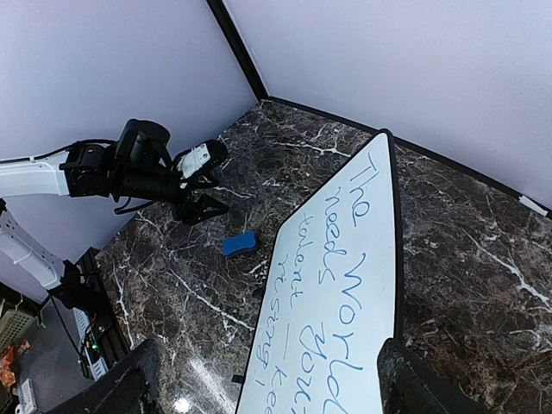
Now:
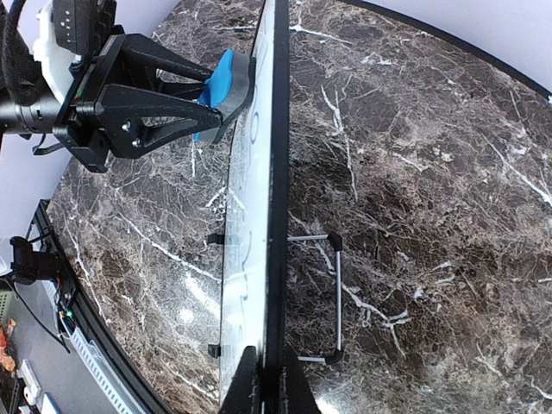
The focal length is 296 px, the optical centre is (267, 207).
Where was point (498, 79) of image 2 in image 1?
[478, 188]
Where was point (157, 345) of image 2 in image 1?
[182, 379]
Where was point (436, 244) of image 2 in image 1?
[424, 306]
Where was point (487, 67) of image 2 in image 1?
[469, 180]
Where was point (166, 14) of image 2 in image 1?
[231, 123]
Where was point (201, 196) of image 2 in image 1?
[246, 265]
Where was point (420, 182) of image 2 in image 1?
[413, 263]
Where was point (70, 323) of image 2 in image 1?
[94, 353]
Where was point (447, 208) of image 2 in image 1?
[432, 280]
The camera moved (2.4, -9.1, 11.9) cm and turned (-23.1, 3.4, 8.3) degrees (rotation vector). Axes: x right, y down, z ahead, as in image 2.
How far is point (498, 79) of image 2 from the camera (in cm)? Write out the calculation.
Same point in image 1: (478, 188)
Lens distortion: too large to triangulate
Estimated depth: about 29.1 cm
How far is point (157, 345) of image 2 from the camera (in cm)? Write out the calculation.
Same point in image 1: (182, 379)
Lens distortion: too large to triangulate
Estimated depth: about 40.7 cm
